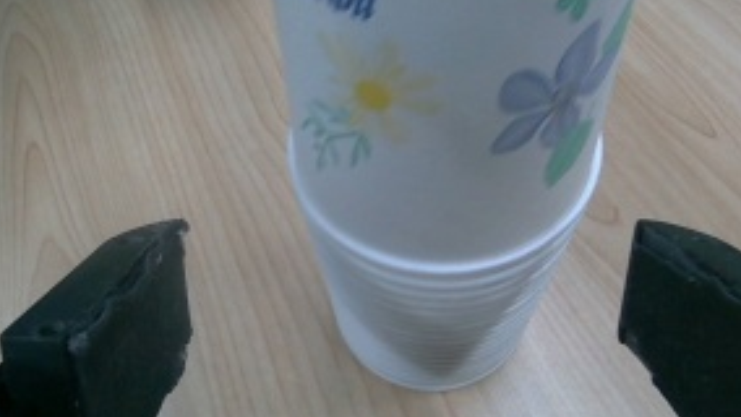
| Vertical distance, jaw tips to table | 0.106 m |
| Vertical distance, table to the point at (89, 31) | 0.000 m |
